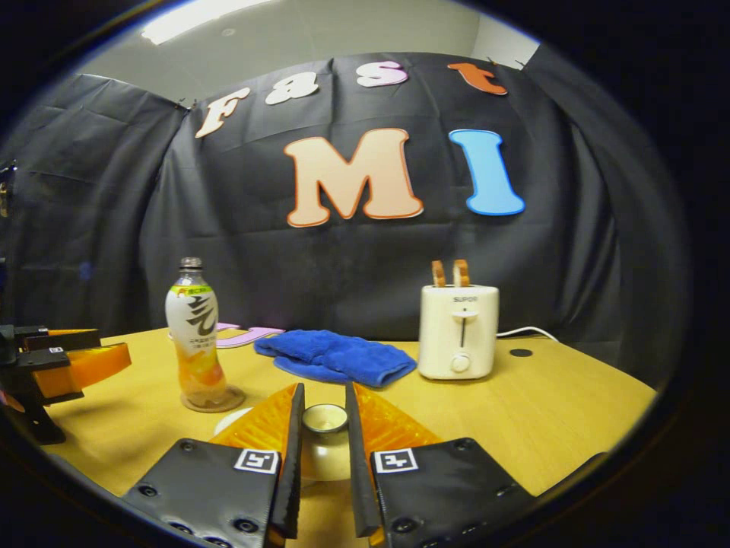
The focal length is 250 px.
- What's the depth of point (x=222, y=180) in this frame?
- around 754 millimetres
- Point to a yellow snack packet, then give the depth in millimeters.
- I can't see the yellow snack packet here.
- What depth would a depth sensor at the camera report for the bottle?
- around 224 millimetres
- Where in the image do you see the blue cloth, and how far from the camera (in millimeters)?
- (x=336, y=356), 423 millimetres
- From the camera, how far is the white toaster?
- around 351 millimetres
